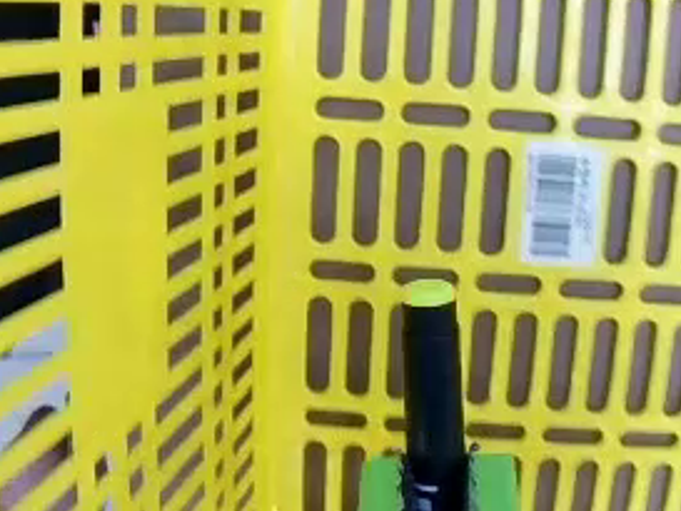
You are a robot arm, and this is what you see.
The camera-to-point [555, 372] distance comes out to 30 cm.
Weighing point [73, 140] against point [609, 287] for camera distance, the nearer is point [73, 140].
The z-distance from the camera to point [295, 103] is 29 cm.
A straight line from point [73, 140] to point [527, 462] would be 21 cm long.
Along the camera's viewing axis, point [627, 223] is 29 cm out.
